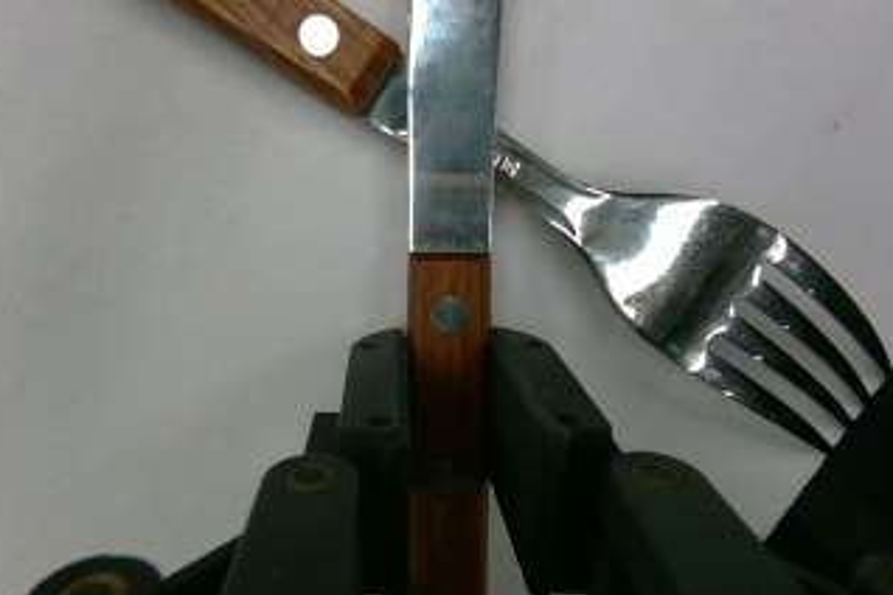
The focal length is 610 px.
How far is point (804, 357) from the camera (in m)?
0.10
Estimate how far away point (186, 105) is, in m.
0.10
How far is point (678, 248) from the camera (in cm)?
9.2
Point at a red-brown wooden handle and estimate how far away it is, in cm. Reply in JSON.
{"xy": [344, 74], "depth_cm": 9.3}
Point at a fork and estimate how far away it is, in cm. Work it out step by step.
Location: (678, 251)
Opposite edges: (637, 331), (728, 206)
Apparent size = sqrt((728 - 637)**2 + (331 - 206)**2) = 155 px
Physical size ~ 2.3 cm
Depth = focal length * physical size / apparent size = 610 * 2.3 / 155 = 9.1 cm
